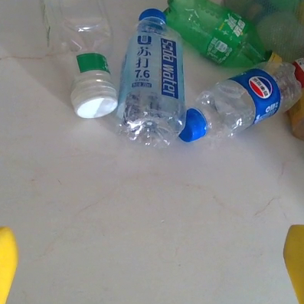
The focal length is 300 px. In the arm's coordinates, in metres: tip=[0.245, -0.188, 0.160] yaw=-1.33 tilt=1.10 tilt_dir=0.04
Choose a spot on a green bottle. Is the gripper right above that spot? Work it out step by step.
Green bottle: pixel (214, 23)
Where the gripper would land: (73, 295)
Offset right in the image ~ 0.116 m
Offset up in the image ~ 0.278 m
Image right, in the arm's axes = (cos(yaw), sin(yaw)) = (cos(-1.33), sin(-1.33)) = (0.238, -0.971)
Image up, in the arm's axes = (-sin(yaw), cos(yaw)) = (0.971, 0.238)
Move = offset right * image right + offset up * image up = 0.116 * (0.238, -0.971) + 0.278 * (0.971, 0.238) = (0.298, -0.046) m
Goal = tip + move = (0.245, -0.188) + (0.298, -0.046) = (0.543, -0.234) m
Length of the move = sqrt(0.298**2 + (-0.046)**2) = 0.302 m
Lined up (within 0.02 m)? 0.302 >= 0.02, so no
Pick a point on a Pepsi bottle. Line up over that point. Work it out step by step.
Pepsi bottle: pixel (244, 103)
Where the gripper would land: (73, 295)
Offset right in the image ~ 0.134 m
Offset up in the image ~ 0.164 m
Image right, in the arm's axes = (cos(yaw), sin(yaw)) = (cos(-1.33), sin(-1.33)) = (0.238, -0.971)
Image up, in the arm's axes = (-sin(yaw), cos(yaw)) = (0.971, 0.238)
Move = offset right * image right + offset up * image up = 0.134 * (0.238, -0.971) + 0.164 * (0.971, 0.238) = (0.191, -0.091) m
Goal = tip + move = (0.245, -0.188) + (0.191, -0.091) = (0.436, -0.279) m
Length of the move = sqrt(0.191**2 + (-0.091)**2) = 0.212 m
Lined up before moving (within 0.02 m)? 0.212 >= 0.02, so no
